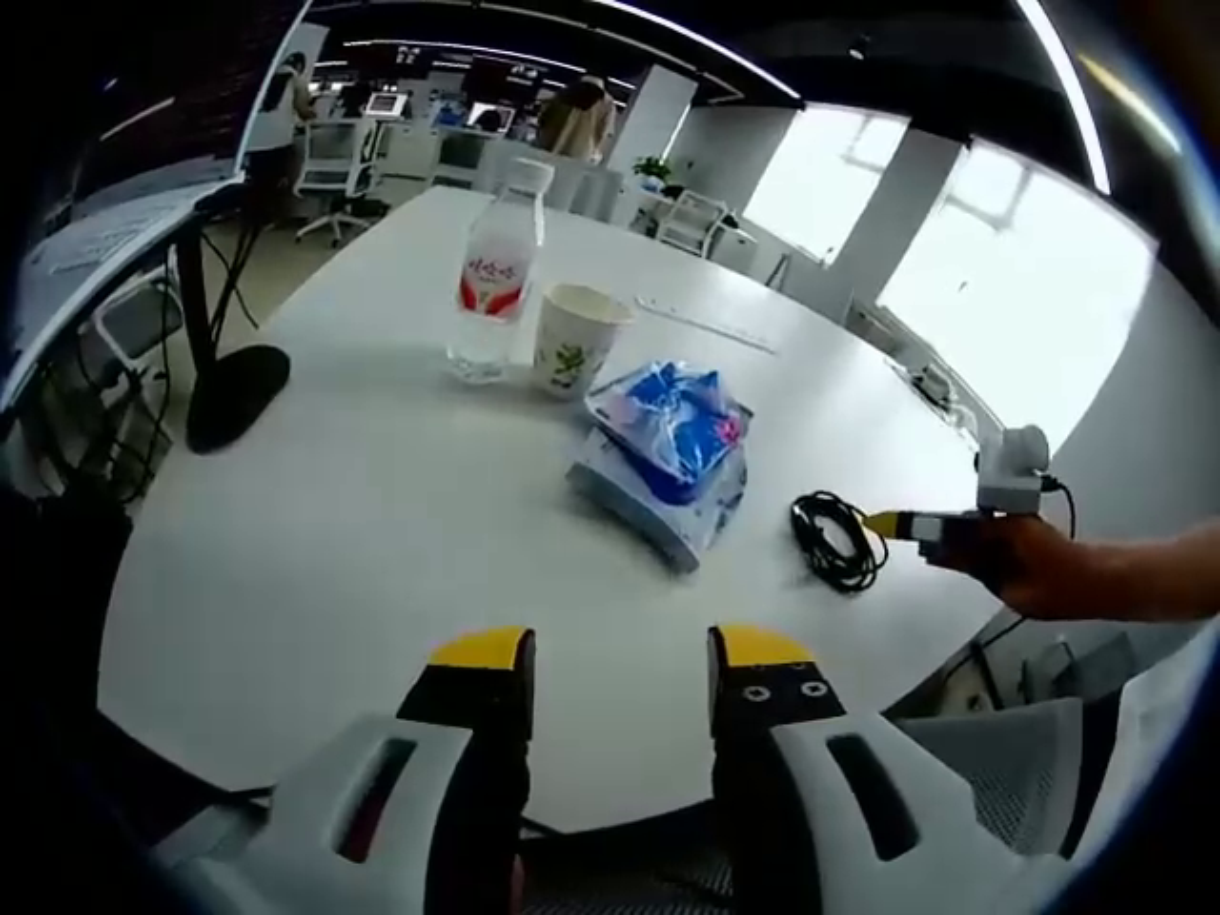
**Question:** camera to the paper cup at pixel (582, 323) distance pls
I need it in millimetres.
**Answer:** 278 mm

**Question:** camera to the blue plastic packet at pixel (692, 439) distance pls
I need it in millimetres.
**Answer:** 332 mm

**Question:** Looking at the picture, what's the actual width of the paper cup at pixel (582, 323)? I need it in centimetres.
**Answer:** 5.8 cm

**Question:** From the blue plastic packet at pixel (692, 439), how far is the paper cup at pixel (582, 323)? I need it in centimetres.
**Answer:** 13.1 cm

